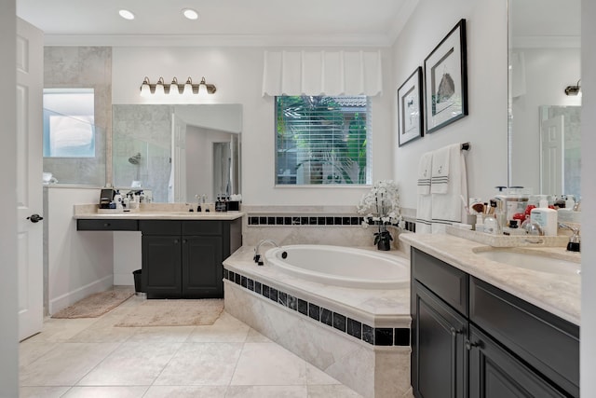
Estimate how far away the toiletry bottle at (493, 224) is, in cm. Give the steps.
Edges: (491, 216), (491, 234)
Real size ≈ 8.3 cm
Size in the image = 234 − 216 = 18 px
Focal length ≈ 290 px
Distance = focal length × real size ÷ size in the image = 290 × 8.3 ÷ 18 = 133.7 cm
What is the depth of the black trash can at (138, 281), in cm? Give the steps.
Edges: (136, 269), (139, 293)
Real size ≈ 24.0 cm
Size in the image = √((139 − 136)² + (293 − 269)²) = 24 px
Distance = focal length × real size ÷ size in the image = 290 × 24.0 ÷ 24 = 290.0 cm
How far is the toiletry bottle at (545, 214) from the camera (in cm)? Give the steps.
Edges: (544, 196), (544, 235)
Real size ≈ 16.3 cm
Size in the image = 235 − 196 = 39 px
Distance = focal length × real size ÷ size in the image = 290 × 16.3 ÷ 39 = 121.2 cm
